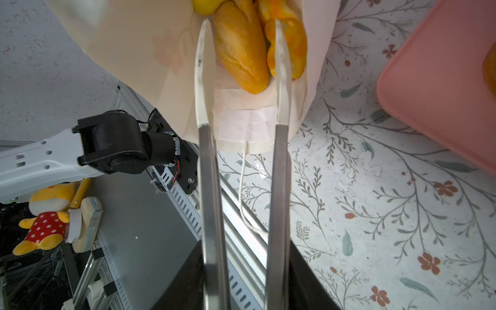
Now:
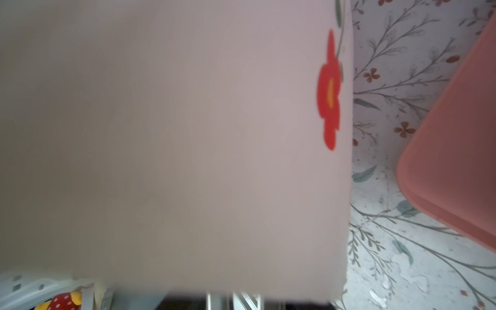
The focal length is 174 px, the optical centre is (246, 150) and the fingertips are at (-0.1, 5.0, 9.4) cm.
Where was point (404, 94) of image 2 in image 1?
[397, 19]
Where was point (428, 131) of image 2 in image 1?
[408, 51]
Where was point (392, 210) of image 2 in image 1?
[366, 119]
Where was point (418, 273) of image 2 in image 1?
[376, 164]
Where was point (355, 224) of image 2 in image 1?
[335, 133]
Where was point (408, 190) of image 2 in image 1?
[382, 99]
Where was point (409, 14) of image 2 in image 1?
out of view
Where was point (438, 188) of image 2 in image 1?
[405, 97]
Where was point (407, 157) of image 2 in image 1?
[386, 73]
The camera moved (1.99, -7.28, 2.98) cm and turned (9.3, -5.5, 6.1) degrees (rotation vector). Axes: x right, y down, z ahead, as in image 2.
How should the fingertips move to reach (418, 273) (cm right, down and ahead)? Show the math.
In image 1: (376, 164)
Lens distortion: small
Corrected for the turn = (376, 164) rotated by (-9.3, 5.5, -6.1) degrees = (410, 179)
Disparity in y = 179 - 273 = -94 px
Pixels from centre = 179 - 150 = 29 px
Depth = (focal length * move down - pixels from centre * move ahead) / disparity = (174 * (-7.28) - 29 * 2.98) / (-94) = (-1266.72 - 86.42) / (-94) = -1353.14 / (-94) = 14.4 cm
Right of the camera ≈ 14.3 cm
Down from the camera ≈ 9.6 cm
Offset = (right, down, depth) - fingertips = (14.3, 9.6, 14.4) - (-0.1, 5.0, 9.4) = (14.4, 4.6, 5.0) cm
Between the fingers? no
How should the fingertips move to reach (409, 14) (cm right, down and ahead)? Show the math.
In image 1: out of view, so can't triangulate
Depth by eye ≈ 17.2 cm
Right of the camera ≈ 16.2 cm
Down from the camera ≈ -12.7 cm
Offset = (right, down, depth) - fingertips = (16.2, -12.7, 17.2) - (-0.1, 5.0, 9.4) = (16.3, -17.7, 7.8) cm
Between the fingers? no
